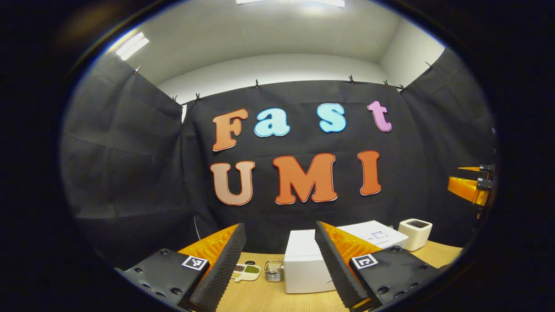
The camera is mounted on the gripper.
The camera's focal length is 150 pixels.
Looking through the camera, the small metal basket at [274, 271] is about 0.439 m away.
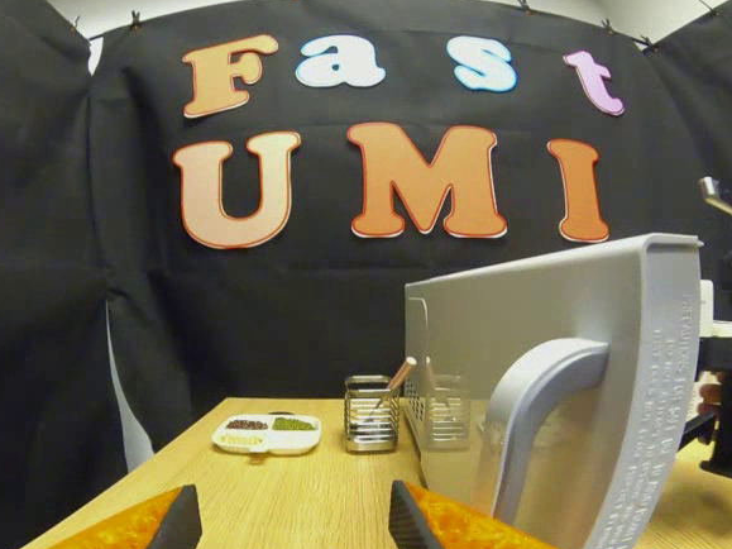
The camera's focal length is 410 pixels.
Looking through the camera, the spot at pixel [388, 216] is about 0.908 m away.
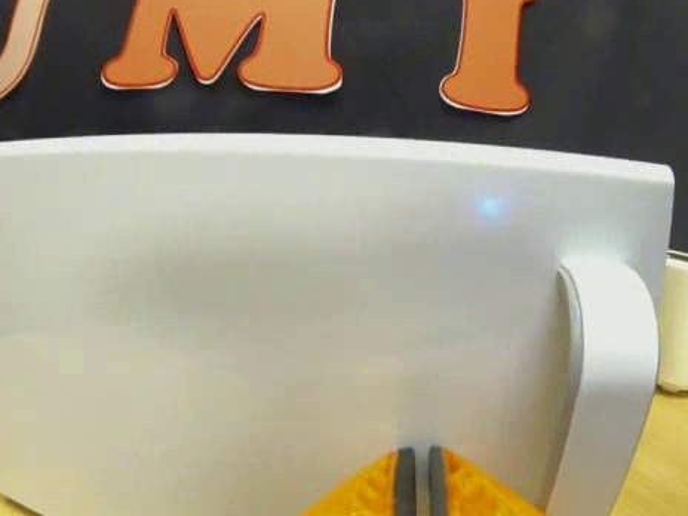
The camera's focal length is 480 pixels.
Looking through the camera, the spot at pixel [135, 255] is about 0.143 m away.
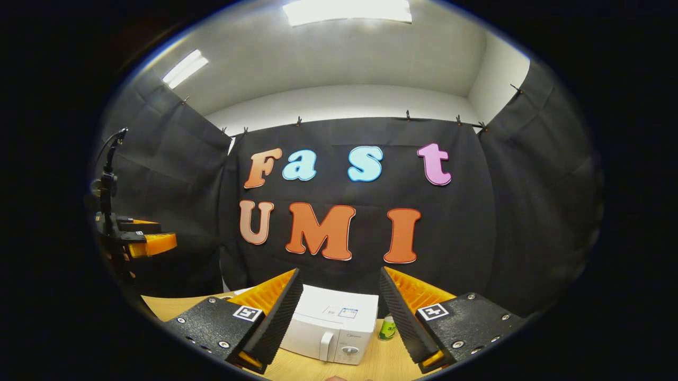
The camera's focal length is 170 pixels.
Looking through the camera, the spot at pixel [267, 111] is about 1.779 m away.
